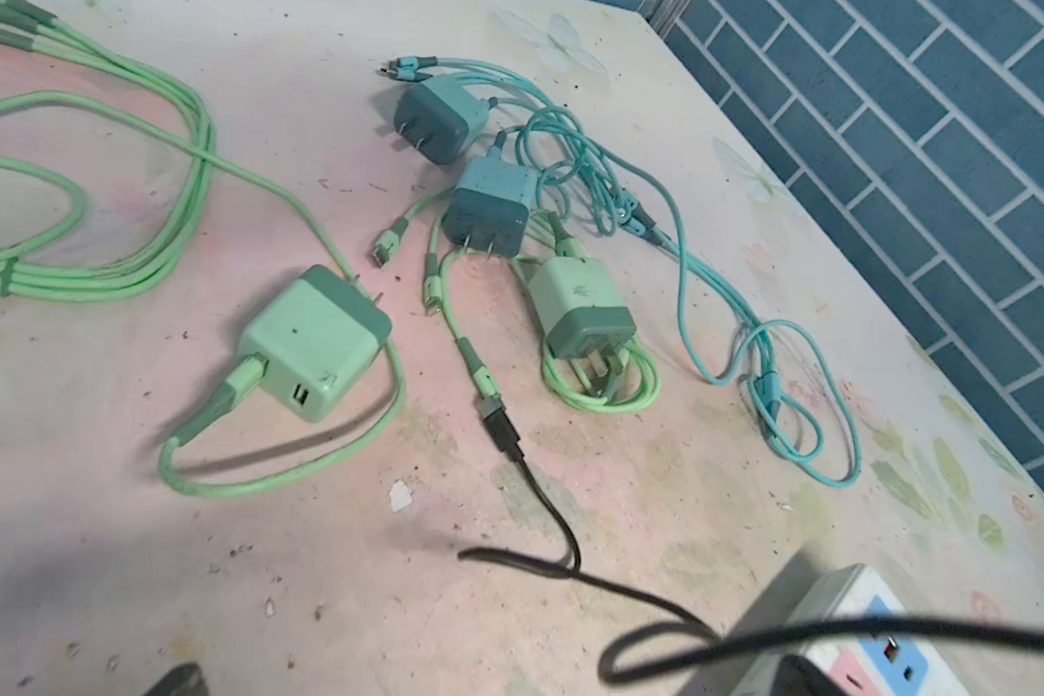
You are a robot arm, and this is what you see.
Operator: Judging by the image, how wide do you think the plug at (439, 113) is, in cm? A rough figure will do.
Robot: Roughly 5 centimeters.
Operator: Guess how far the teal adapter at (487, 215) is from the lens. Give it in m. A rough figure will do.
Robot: Somewhere near 0.32 meters.
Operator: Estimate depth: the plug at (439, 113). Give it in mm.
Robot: 355 millimeters or so.
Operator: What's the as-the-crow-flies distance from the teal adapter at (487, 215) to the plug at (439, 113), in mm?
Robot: 77 millimeters
